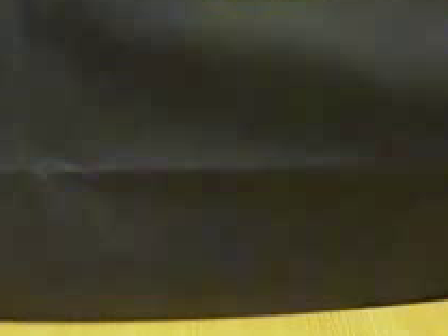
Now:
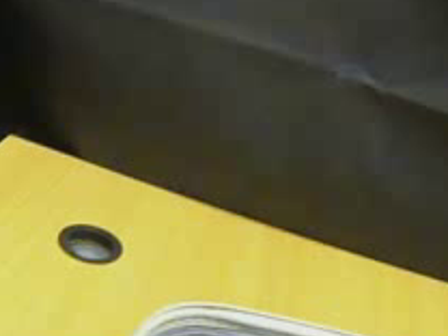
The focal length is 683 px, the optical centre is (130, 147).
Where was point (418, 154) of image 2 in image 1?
[152, 214]
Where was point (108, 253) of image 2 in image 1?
out of view
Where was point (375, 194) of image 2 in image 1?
[133, 264]
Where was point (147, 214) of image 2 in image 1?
out of view
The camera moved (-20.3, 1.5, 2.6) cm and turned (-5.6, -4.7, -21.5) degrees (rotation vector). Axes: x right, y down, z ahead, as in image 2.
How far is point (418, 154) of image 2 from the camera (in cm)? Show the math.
Match in image 1: (152, 214)
Lens distortion: too large to triangulate
Depth by eye ~ 56.6 cm
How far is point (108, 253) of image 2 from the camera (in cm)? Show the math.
Match in image 1: out of view, so can't triangulate
Depth by eye ~ 52.1 cm
